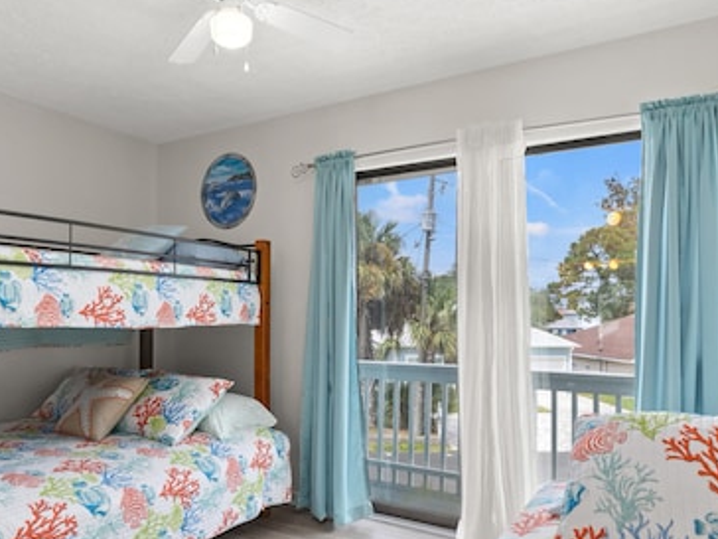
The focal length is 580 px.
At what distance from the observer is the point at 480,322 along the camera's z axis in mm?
2951

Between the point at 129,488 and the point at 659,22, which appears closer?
the point at 129,488

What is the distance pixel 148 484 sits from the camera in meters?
2.34

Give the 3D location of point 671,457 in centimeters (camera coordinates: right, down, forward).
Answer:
(74, 45, 144)

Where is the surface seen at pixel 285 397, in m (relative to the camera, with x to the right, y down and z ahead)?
(-0.47, 0.81, 3.58)

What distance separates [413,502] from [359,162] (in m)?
2.04

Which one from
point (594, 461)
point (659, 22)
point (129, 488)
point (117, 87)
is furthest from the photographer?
point (117, 87)

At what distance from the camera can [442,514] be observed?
10.9 ft

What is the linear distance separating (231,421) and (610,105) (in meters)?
2.40

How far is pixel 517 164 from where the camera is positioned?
2.93m

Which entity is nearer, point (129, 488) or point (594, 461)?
point (594, 461)

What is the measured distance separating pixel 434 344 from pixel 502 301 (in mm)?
627

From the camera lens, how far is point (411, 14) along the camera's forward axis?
2.53 meters

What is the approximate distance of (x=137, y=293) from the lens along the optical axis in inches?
99.3

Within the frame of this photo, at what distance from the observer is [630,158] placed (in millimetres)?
2901

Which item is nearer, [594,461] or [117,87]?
[594,461]

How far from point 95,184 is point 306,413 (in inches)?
80.4

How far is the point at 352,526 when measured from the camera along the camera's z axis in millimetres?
3211

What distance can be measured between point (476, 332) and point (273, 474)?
4.43 feet

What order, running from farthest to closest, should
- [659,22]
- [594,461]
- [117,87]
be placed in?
[117,87], [659,22], [594,461]

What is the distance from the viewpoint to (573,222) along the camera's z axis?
9.90 feet

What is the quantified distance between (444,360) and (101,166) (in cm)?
255

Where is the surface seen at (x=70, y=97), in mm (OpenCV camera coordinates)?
(-1673, -984, 3297)
